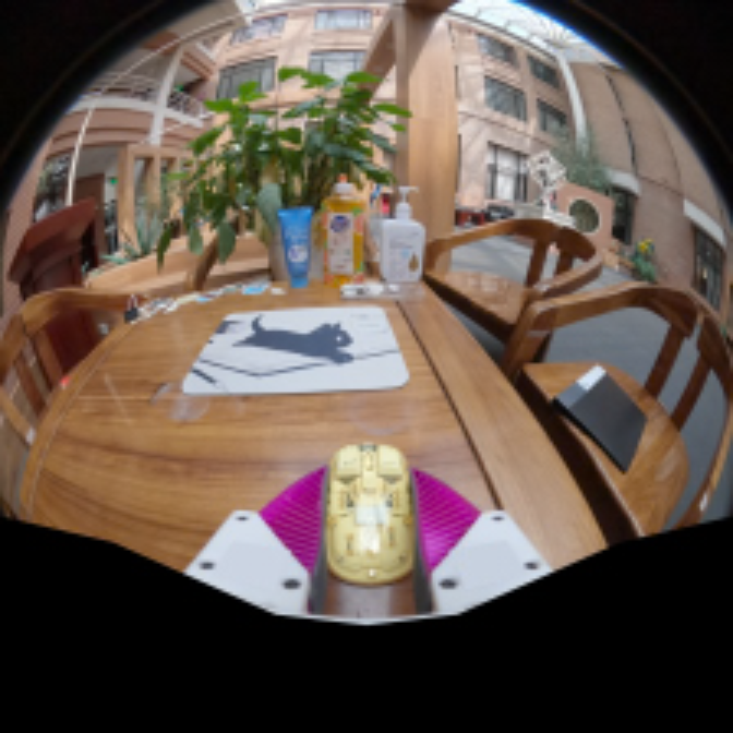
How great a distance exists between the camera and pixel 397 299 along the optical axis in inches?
19.26

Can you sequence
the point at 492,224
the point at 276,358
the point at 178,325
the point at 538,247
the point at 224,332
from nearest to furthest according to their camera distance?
the point at 276,358
the point at 224,332
the point at 178,325
the point at 538,247
the point at 492,224

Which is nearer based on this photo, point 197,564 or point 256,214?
point 197,564

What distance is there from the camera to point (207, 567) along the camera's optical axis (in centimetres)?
6.2

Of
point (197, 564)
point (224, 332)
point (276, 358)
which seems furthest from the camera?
point (224, 332)

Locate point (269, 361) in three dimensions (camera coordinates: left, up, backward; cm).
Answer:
(11.5, 0.5, -32.7)

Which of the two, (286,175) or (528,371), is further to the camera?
(286,175)

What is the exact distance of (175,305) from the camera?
1.631ft

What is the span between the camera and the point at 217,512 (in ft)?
0.552

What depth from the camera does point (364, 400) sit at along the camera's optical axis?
27.9 centimetres

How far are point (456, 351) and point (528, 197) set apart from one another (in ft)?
27.673

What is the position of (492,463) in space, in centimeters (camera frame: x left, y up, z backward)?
(-10.4, -8.1, -21.1)

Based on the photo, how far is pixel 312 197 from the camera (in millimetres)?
850

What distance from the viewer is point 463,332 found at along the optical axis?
0.399 meters

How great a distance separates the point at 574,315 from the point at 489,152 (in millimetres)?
7686

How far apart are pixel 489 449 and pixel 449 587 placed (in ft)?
0.592

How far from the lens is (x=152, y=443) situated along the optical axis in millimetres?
211

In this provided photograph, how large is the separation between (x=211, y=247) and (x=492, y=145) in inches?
309.76

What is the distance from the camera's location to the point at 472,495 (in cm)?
18.8

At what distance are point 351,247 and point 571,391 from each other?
1.808ft

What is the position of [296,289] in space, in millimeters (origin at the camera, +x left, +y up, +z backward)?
(139, 150, -538)

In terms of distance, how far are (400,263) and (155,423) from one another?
49.4 centimetres

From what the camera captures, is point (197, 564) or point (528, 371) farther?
point (528, 371)
